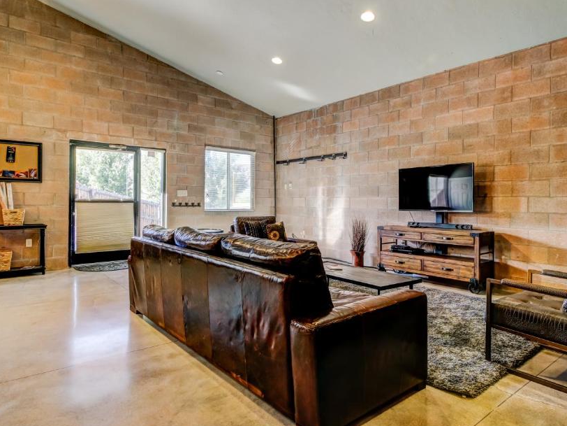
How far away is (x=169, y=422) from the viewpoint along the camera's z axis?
1.86 m

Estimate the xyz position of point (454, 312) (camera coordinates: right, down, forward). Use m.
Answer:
(1.68, 0.97, 3.48)

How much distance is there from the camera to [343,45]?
16.3 ft

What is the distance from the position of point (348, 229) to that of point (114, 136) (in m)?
4.35

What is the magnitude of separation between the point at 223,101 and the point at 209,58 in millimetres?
1341

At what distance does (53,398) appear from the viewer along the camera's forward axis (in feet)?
7.00

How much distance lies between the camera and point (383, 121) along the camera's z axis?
5.86m

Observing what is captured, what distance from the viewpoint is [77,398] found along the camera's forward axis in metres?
2.13

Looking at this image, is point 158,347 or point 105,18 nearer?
point 158,347

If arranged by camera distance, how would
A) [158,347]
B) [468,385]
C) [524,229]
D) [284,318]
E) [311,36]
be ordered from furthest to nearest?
1. [311,36]
2. [524,229]
3. [158,347]
4. [468,385]
5. [284,318]

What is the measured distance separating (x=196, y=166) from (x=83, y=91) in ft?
7.16

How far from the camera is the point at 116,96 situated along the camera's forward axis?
6.51 metres

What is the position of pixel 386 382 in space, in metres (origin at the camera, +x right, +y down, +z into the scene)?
(0.54, 0.88, 1.87)

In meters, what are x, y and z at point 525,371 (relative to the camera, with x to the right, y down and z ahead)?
(1.55, 1.02, 2.25)

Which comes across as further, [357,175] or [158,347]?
[357,175]

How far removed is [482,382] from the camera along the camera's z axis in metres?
2.09

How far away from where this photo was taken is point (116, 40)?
21.2ft

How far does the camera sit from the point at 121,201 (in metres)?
6.68

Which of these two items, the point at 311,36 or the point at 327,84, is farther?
the point at 327,84

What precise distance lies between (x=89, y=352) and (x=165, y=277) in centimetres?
72

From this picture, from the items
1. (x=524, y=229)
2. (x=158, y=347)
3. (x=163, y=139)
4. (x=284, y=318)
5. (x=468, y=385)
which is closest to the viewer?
(x=284, y=318)

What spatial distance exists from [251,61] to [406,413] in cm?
561

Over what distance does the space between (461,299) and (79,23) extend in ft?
22.9
